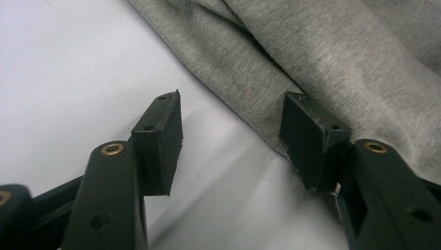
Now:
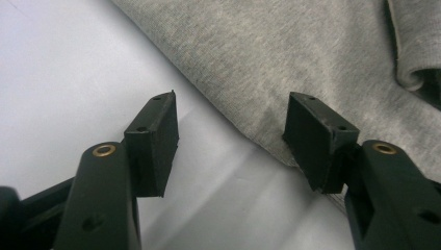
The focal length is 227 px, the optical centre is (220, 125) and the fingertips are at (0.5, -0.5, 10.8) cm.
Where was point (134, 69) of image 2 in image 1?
[141, 66]
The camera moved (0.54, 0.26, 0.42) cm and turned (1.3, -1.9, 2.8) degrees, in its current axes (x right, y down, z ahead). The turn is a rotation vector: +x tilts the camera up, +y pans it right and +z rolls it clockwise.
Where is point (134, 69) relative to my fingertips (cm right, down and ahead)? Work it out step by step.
Same point in image 1: (141, 66)
Lens distortion: small
Corrected for the turn = (141, 66) rotated by (-1.3, 1.9, -2.8) degrees = (147, 76)
Disparity in x = 147 − 134 = 13 px
Pixels from centre = 147 − 220 = -73 px
Depth = (focal length × move right − pixels from centre × move ahead) ÷ disparity = (227 × 0.54 − (-73) × 0.42) ÷ 13 = (122.58 − (-30.66)) ÷ 13 = 153.24 ÷ 13 = 11.8 cm
Right of the camera = (x − centre x) × depth ÷ focal length = (134 − 220) × 11.8 ÷ 227 = -4.5 cm
Down from the camera = (y − centre y) × depth ÷ focal length = (69 − 125) × 11.8 ÷ 227 = -2.9 cm
From the fingertips = (right, down, depth) − fingertips = (-4.5, -2.9, 11.8) − (0.5, -0.5, 10.8) = (-5.0, -2.4, 1.0) cm
Is that point where the fingertips would close? no
